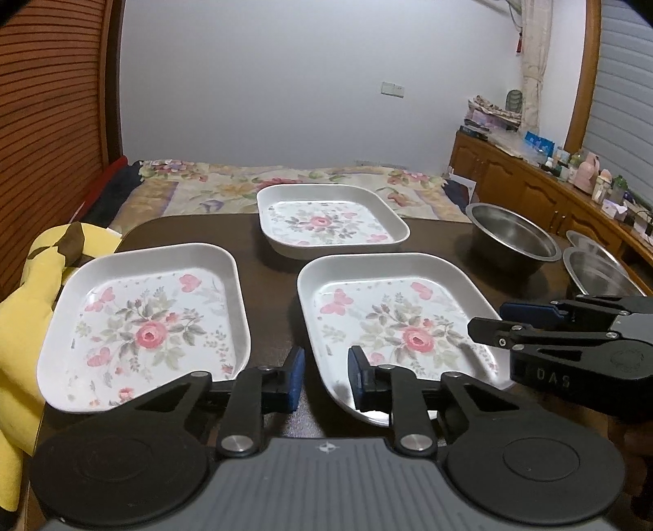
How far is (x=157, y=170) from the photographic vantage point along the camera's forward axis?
1.015 meters

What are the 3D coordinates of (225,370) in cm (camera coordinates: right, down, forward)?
(-6.2, 5.0, 16.6)

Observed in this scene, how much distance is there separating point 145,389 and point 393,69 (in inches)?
84.98

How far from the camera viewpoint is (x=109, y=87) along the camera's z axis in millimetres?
671

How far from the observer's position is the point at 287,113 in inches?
67.73

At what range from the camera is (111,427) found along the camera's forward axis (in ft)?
0.180

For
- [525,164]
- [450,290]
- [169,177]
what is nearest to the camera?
[450,290]

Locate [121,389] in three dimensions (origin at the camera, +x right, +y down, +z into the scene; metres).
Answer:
(-0.123, 0.061, 0.139)

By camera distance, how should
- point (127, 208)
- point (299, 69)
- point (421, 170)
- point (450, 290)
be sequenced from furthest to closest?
point (421, 170), point (299, 69), point (127, 208), point (450, 290)

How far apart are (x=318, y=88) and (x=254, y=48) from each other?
502 millimetres

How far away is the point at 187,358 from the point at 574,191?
170.5cm

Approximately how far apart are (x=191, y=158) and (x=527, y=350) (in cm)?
213.0

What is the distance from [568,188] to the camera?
1160mm

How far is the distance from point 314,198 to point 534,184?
5.063 ft

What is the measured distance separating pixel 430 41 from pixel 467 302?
2.166 meters

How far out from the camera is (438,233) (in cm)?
35.2

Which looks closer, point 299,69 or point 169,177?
point 169,177

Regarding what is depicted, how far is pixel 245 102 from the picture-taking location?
63.66 inches

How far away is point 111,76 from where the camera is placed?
0.651m

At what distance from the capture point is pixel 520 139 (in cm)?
157.1

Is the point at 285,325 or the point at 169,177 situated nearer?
the point at 285,325

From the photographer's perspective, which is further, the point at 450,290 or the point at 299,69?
the point at 299,69

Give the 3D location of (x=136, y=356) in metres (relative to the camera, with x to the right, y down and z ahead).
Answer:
(-0.122, 0.045, 0.158)
